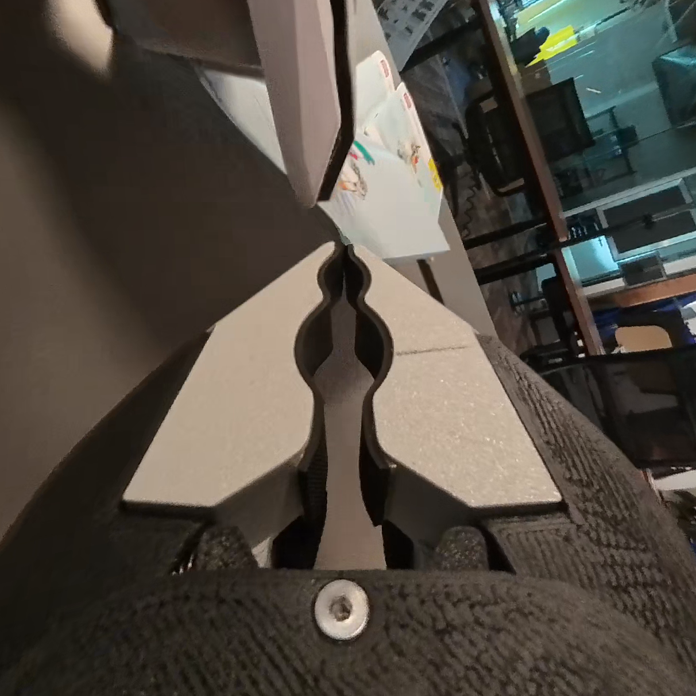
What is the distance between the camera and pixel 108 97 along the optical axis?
0.152 m

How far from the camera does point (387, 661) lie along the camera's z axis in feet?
0.167

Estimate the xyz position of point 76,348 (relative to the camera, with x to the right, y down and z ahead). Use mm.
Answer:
(-75, -1, 129)

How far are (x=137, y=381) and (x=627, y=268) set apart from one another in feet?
15.830

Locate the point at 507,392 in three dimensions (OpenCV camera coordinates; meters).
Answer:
(0.028, 0.007, 0.084)

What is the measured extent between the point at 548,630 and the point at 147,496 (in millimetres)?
53

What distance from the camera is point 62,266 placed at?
129mm

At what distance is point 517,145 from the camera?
6.773 ft

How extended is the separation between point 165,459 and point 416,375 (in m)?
0.045

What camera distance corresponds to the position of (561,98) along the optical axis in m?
2.665

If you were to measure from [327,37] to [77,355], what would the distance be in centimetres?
10.8

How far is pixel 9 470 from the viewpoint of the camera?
0.365ft

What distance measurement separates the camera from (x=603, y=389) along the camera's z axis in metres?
1.824

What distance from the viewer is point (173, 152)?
174 mm
